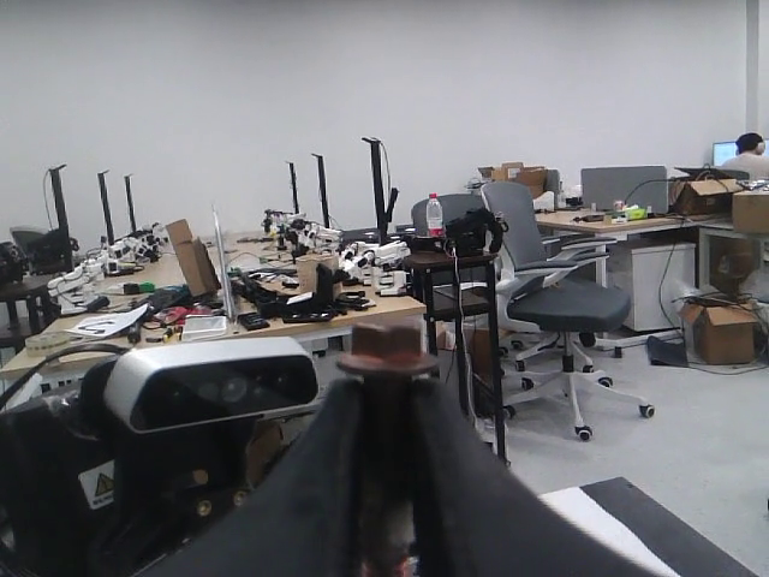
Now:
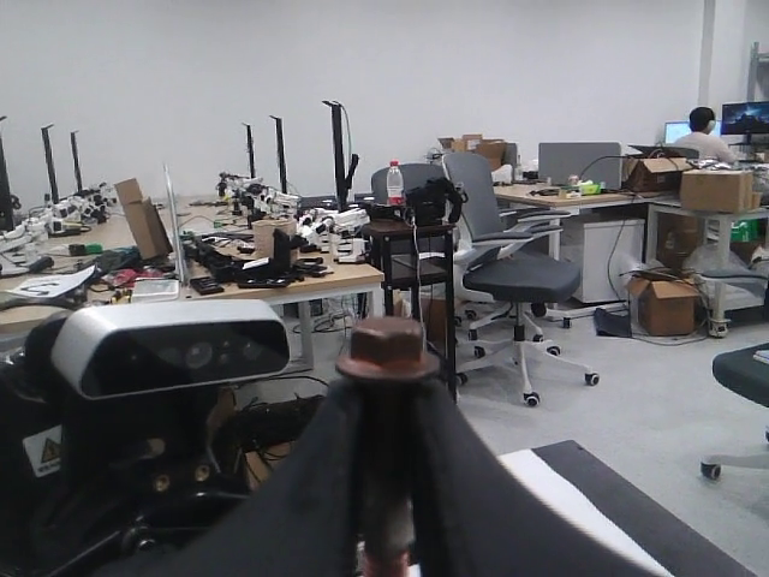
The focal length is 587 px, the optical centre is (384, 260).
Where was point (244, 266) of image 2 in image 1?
[288, 301]
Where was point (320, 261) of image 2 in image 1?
[362, 294]
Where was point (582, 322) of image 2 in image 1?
[634, 351]
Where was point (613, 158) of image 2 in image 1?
[659, 181]
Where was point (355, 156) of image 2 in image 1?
[394, 190]
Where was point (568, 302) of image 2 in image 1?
[619, 330]
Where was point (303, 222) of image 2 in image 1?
[345, 257]
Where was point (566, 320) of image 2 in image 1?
[617, 349]
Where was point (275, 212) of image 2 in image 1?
[318, 246]
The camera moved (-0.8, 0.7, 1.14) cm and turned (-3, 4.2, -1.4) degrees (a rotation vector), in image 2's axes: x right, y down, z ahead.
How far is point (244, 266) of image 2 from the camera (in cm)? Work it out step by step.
Same point in image 1: (288, 301)
Lens distortion: small
Without the rotation = (288, 301) rotated by (3, -4.2, 1.4) degrees = (243, 268)
Shift in y = 268 − 266 = 2 px, too small to triangulate
Estimated depth ≈ 185.6 cm
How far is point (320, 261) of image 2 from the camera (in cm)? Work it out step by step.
Same point in image 1: (362, 294)
Lens distortion: small
Without the rotation = (362, 294) rotated by (3, -4.2, 1.4) degrees = (318, 262)
Shift in x = 318 − 320 = -2 px, too small to triangulate
Estimated depth ≈ 196.2 cm
